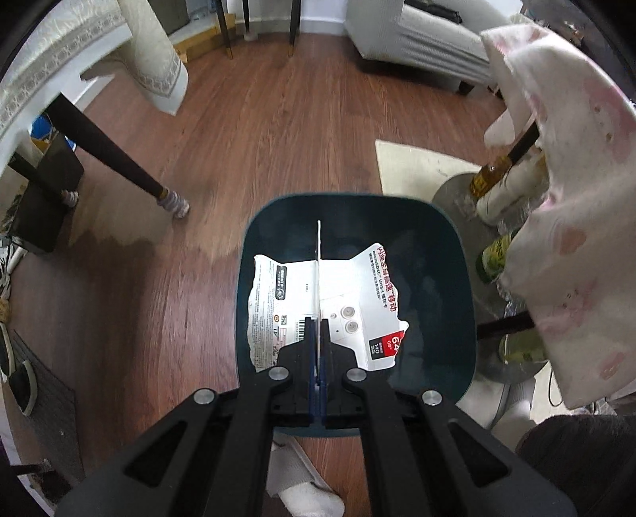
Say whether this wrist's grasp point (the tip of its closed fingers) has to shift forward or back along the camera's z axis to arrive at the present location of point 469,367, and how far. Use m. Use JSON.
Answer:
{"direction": "forward", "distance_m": 0.060}

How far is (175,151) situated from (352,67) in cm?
81.8

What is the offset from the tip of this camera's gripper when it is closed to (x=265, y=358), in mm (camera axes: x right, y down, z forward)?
(-29, 20, 2)

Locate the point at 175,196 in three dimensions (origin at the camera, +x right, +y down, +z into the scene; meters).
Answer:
(-0.317, -0.151, 0.471)

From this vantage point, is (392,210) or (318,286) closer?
(318,286)

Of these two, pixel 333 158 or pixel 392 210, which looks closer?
pixel 392 210

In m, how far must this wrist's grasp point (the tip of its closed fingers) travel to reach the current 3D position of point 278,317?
0.025

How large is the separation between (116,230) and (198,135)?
0.374 m

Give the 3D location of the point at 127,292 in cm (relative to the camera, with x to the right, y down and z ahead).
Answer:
(-44.7, 7.0, 45.0)

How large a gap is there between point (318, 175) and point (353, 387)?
1.876 ft

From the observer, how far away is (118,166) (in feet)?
0.966

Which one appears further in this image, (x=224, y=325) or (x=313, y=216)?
(x=224, y=325)

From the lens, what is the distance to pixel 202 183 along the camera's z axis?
55.6 cm

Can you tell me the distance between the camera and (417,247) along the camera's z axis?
0.985ft

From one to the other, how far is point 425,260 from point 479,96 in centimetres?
135.0

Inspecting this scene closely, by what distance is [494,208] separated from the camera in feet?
1.228

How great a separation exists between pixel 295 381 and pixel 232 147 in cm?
67.5

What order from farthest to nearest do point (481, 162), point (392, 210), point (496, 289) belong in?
1. point (481, 162)
2. point (496, 289)
3. point (392, 210)

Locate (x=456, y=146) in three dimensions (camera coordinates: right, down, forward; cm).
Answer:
(49.0, -40.9, 68.0)

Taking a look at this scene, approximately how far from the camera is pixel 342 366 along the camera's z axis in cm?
8.7

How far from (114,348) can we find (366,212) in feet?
1.996

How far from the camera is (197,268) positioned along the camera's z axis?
48.4 centimetres

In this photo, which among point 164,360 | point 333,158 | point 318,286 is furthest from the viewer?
point 333,158

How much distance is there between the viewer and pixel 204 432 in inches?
2.00

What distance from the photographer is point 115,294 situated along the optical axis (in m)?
0.445

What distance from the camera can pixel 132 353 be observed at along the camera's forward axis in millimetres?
408

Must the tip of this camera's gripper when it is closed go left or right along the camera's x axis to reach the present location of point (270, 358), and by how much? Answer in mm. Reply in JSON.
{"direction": "left", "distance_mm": 26}
